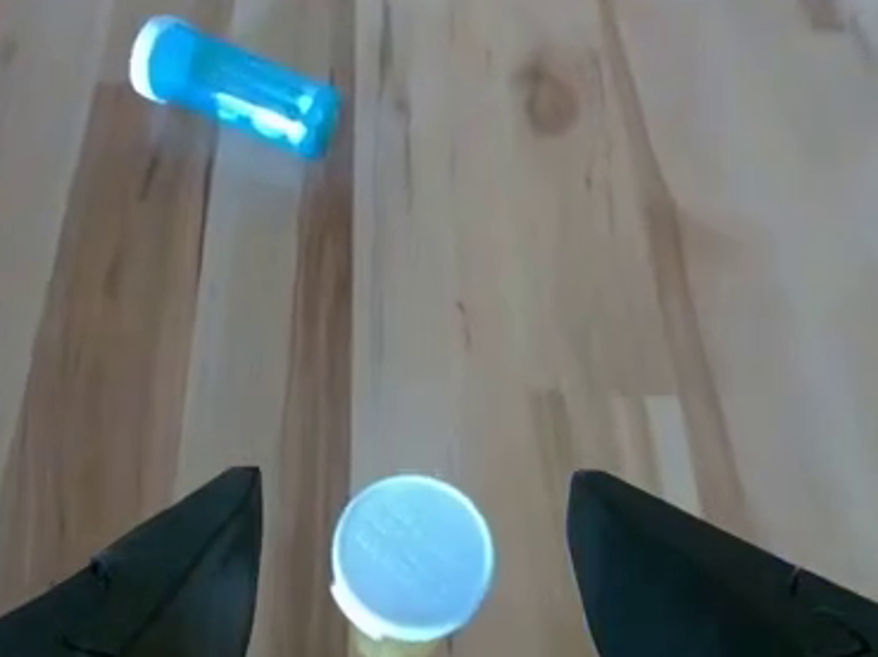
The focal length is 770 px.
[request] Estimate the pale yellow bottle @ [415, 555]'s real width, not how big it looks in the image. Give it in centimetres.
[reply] 2.7 centimetres
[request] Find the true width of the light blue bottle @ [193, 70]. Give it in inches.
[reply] 0.9 inches
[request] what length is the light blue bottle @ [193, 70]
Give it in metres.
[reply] 0.066 metres
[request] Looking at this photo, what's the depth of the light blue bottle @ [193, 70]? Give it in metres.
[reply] 0.240 metres
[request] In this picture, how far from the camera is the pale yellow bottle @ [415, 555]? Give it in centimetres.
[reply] 12.2 centimetres
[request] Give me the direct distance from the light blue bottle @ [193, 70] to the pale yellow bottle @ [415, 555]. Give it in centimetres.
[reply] 18.1 centimetres
